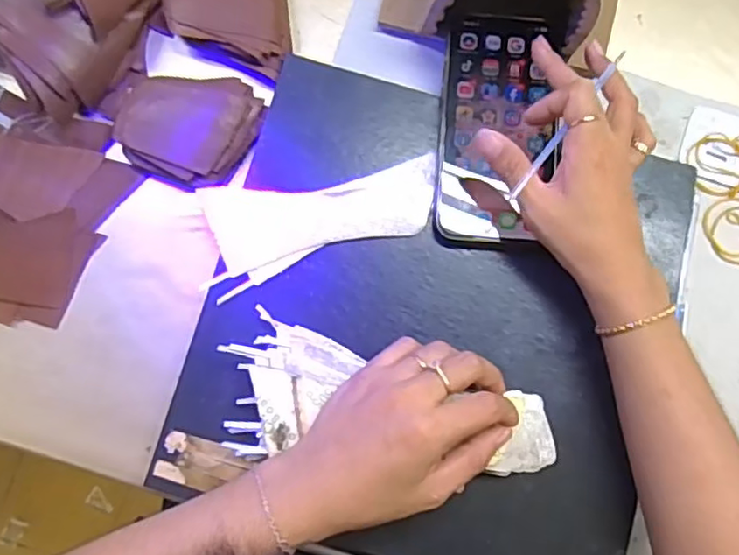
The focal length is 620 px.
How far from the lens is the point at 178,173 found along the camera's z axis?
0.436 m

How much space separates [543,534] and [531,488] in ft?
0.097

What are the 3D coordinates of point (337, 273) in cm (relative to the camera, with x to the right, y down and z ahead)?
(-2.1, -0.3, 42.1)

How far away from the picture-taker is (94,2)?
42.3 cm

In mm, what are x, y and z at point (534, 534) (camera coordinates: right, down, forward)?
(106, 164, 394)

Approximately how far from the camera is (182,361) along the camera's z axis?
0.419 m

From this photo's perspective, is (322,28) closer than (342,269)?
No

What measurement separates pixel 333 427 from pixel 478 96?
0.240 metres

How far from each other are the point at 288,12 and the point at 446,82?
0.433 ft

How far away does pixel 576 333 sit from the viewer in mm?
408

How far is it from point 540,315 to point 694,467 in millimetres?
128

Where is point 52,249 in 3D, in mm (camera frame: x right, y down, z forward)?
(-218, -19, 443)

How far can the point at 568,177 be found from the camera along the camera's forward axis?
0.360 meters

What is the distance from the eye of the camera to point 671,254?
0.418 meters

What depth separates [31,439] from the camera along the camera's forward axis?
1.400 feet

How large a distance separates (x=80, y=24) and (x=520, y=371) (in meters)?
0.374

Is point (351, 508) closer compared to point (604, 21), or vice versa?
point (351, 508)

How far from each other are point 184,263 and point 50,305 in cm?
9.6

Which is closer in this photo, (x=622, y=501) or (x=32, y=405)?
(x=622, y=501)

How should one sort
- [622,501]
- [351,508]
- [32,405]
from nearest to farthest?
[351,508]
[622,501]
[32,405]

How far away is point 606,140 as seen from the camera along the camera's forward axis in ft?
1.180

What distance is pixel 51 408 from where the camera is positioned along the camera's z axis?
0.431m

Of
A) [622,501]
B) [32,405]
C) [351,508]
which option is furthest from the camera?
[32,405]
